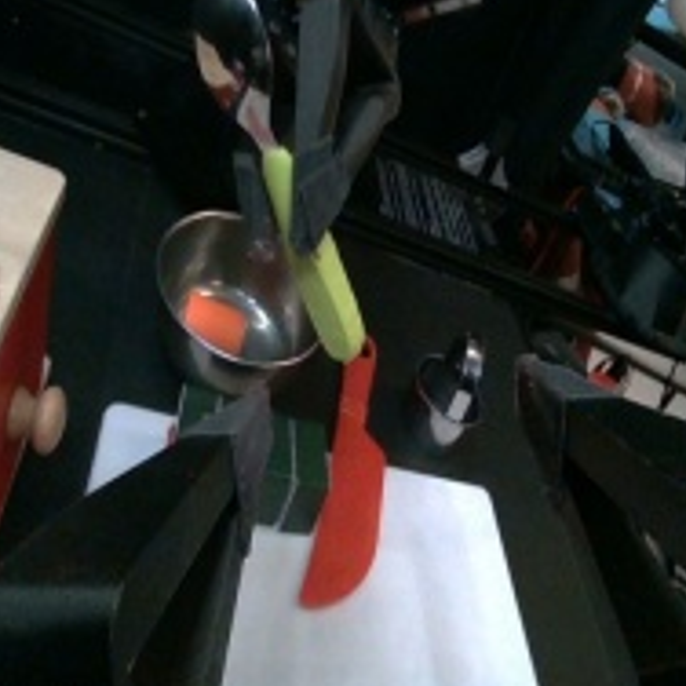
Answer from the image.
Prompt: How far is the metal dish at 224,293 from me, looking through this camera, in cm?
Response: 42.6cm

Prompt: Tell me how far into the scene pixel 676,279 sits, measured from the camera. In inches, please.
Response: 25.0in

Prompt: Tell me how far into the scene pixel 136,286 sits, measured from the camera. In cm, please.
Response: 41.2cm

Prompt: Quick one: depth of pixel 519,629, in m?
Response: 0.369m

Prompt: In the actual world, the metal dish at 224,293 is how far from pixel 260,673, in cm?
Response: 20.5cm

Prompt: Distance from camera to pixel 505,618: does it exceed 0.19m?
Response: Yes

